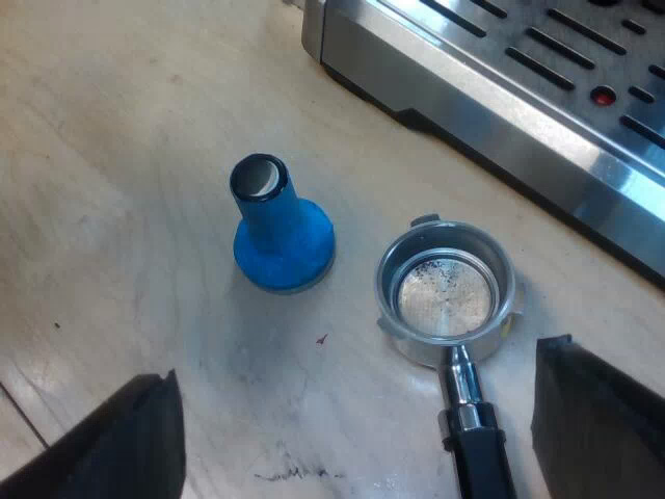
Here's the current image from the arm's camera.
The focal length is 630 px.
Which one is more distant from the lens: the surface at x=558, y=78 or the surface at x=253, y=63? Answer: surface at x=253, y=63
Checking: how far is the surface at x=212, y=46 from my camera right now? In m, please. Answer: 0.388
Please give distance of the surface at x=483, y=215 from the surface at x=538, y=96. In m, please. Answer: 0.066
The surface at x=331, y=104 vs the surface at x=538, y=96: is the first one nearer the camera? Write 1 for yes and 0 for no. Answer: 0
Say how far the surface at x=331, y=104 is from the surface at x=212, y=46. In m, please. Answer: 0.088
